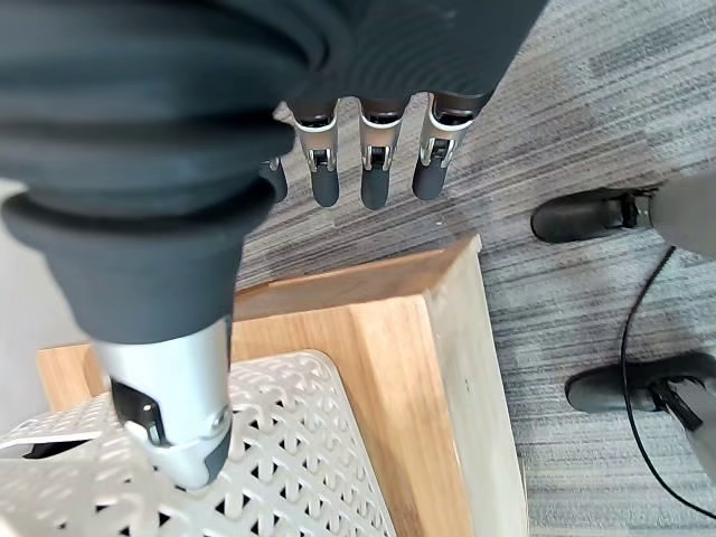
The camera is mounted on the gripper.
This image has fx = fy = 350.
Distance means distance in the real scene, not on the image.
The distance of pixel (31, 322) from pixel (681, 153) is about 94 cm.
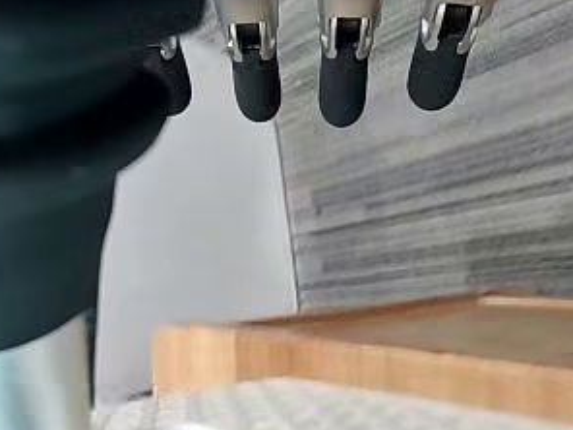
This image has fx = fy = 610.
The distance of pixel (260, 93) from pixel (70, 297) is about 13 cm.
